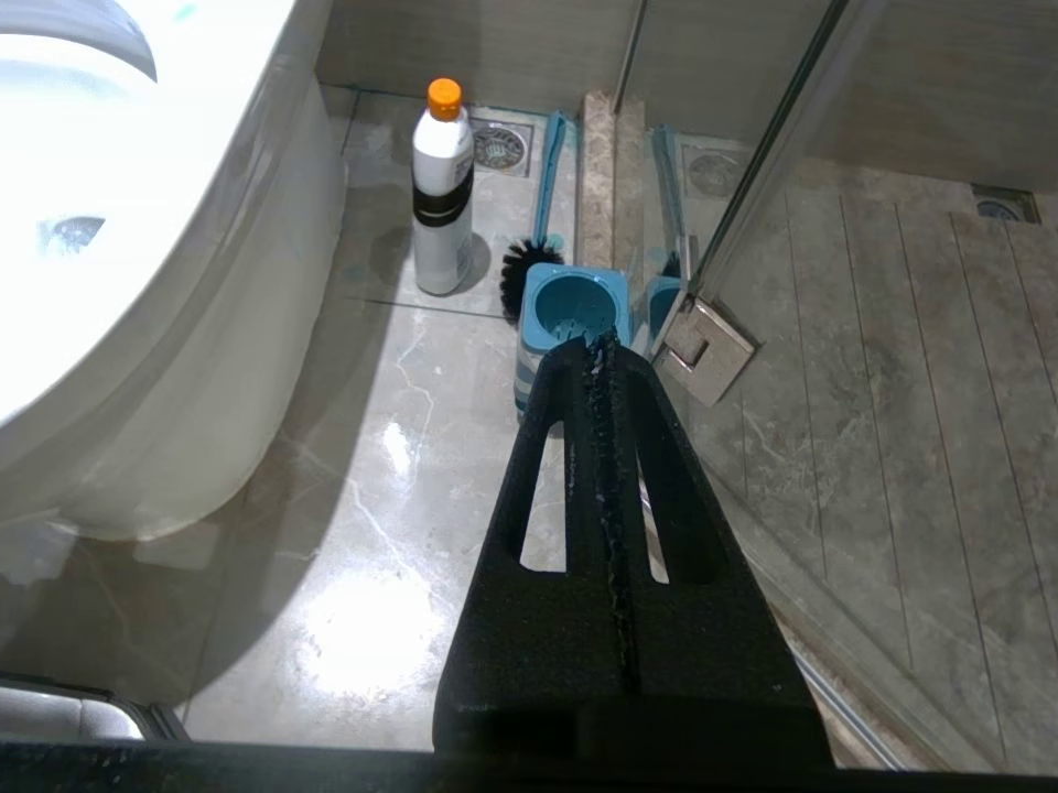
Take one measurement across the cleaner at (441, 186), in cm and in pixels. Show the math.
Physical size ≈ 6.2 cm
Endpoints: (412, 186), (472, 186)
Apparent size = 472 − 412 = 60 px
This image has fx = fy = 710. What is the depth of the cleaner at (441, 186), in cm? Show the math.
Depth = focal length × physical size / apparent size = 710 × 6.2 / 60 = 73.4 cm
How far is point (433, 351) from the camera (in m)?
0.833
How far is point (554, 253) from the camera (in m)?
0.877
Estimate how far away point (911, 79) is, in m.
0.328
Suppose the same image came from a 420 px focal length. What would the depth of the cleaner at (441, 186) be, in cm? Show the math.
Depth = focal length × physical size / apparent size = 420 × 6.2 / 60 = 43.4 cm
